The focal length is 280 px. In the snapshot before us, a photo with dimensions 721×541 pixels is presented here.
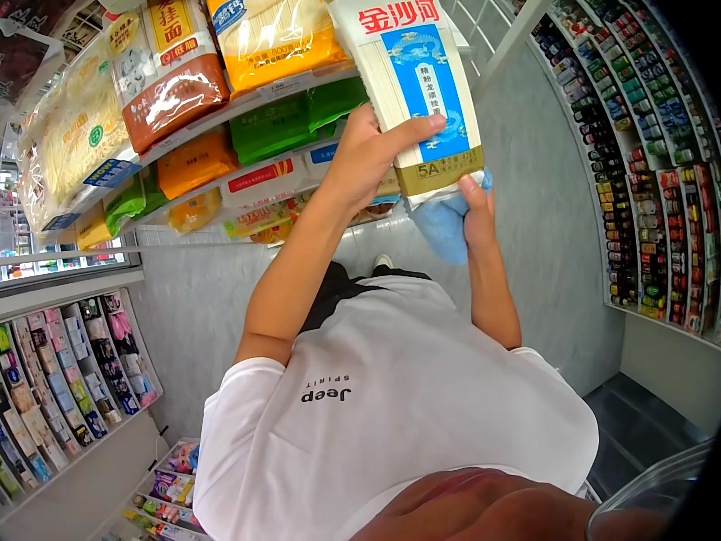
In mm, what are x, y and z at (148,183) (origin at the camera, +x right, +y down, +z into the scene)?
(-341, -146, 336)

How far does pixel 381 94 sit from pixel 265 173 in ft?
1.66

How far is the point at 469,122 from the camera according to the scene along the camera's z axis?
0.705 feet

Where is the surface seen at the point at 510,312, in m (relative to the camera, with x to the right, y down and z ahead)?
(0.236, 0.064, 0.382)

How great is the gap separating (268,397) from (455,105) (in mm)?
332

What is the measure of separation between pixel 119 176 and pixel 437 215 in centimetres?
38.7

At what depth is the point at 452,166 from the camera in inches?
9.38

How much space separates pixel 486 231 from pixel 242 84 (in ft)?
0.96

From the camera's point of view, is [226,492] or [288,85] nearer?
[226,492]

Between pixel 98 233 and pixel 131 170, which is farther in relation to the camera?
pixel 98 233

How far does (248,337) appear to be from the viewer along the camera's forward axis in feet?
1.14

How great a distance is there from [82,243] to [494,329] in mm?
742

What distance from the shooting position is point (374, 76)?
7.22 inches

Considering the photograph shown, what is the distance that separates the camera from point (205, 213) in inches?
25.52

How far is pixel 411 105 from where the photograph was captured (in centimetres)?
20.1

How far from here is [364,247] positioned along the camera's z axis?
153.8 centimetres

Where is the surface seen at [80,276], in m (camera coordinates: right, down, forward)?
(-1.784, 0.033, 1.088)

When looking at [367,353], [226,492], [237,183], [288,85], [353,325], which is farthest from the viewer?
[237,183]

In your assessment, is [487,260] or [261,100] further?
[487,260]

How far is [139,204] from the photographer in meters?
0.32

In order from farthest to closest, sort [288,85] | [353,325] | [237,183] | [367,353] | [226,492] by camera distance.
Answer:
[237,183] → [353,325] → [367,353] → [288,85] → [226,492]

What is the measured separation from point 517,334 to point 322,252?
1.139 feet

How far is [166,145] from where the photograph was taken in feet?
0.73
